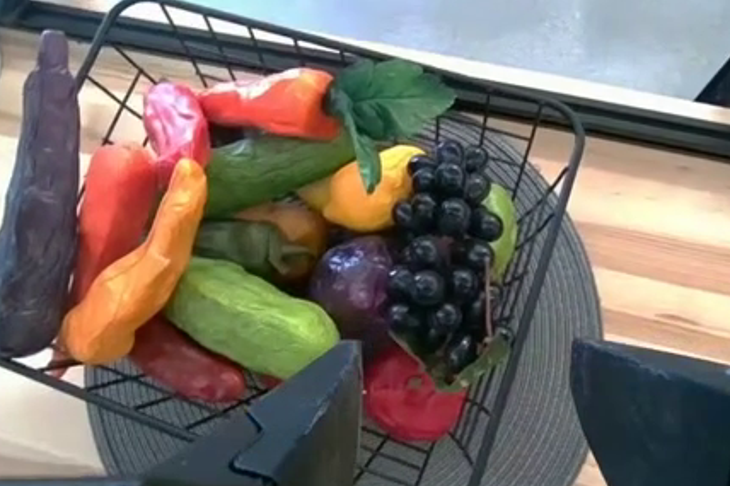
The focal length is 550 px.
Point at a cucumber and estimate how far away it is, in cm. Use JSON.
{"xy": [261, 166], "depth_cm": 33.7}
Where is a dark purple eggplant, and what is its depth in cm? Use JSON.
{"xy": [38, 232], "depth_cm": 28.1}
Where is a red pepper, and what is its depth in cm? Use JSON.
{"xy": [273, 103], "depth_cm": 31.1}
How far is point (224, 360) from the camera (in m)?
0.303
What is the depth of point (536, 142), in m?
0.418
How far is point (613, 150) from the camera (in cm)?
41.4
